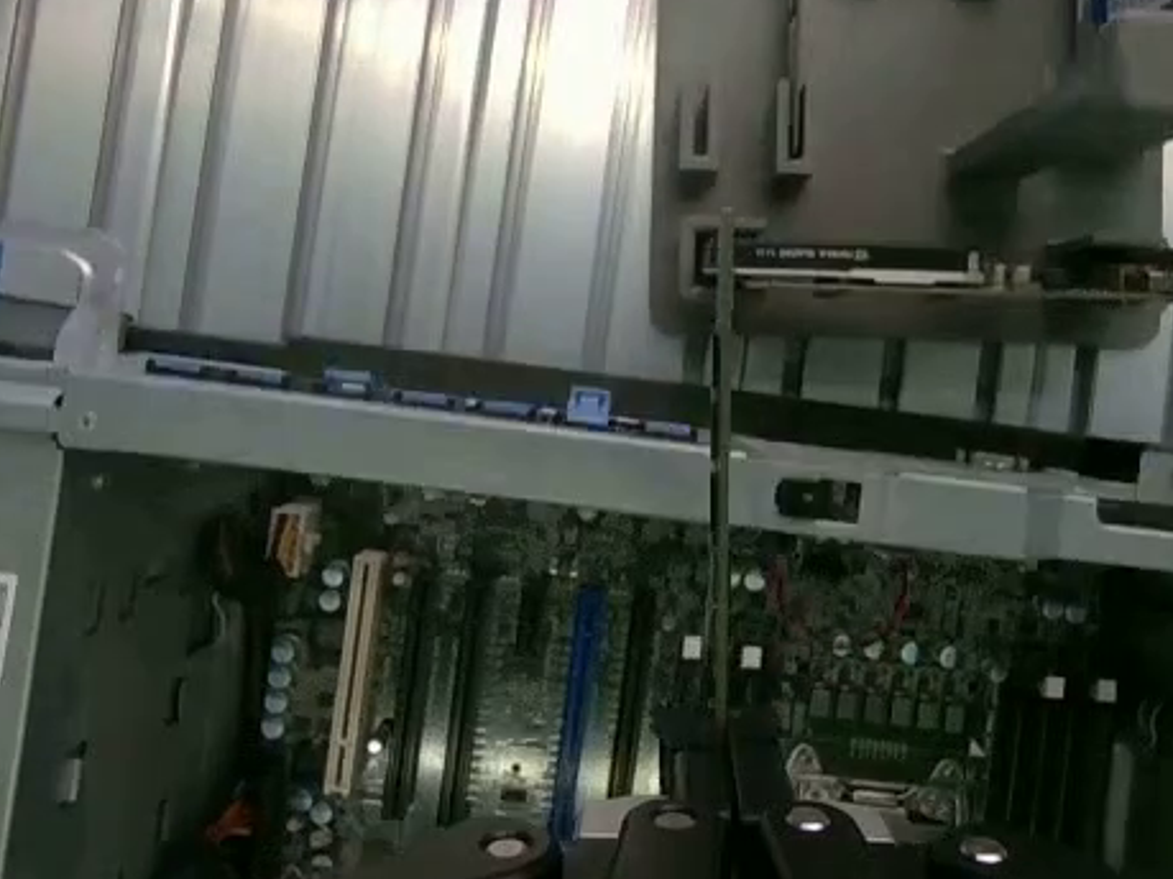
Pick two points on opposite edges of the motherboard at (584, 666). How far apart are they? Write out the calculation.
Physical size ≈ 31.8 cm
Edges: (256, 693), (1097, 625)
Size in pixels = √((1097 - 256)² + (693 - 625)²) = 844 px
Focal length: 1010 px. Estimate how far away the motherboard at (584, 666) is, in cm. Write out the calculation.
Depth = focal length · physical size / size in pixels = 1010 · 31.8 / 844 = 38.1 cm
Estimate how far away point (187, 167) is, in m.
0.390
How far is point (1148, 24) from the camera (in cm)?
26.9
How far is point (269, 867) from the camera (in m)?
0.358
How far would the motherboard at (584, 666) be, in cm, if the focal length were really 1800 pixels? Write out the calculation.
Depth = focal length · physical size / size in pixels = 1800 · 31.8 / 844 = 67.8 cm
